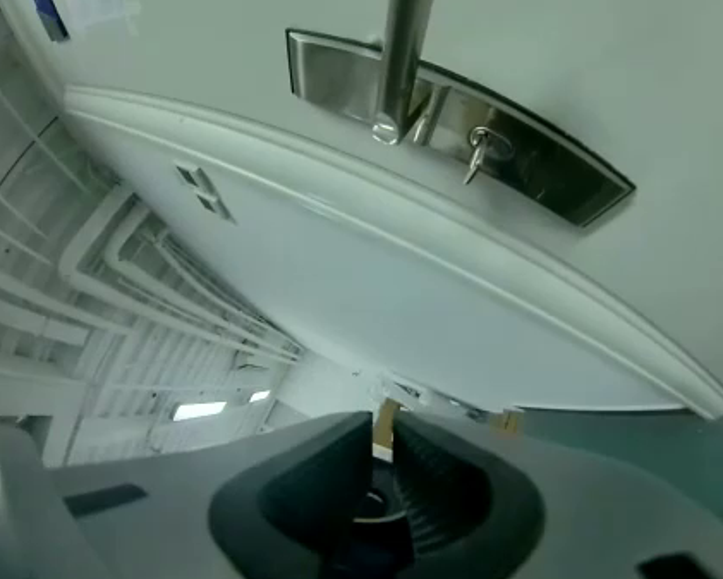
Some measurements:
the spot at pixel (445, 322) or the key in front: The key
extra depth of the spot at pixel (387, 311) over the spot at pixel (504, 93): 24.0 inches
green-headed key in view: 0
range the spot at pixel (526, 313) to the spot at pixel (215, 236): 40.6 inches
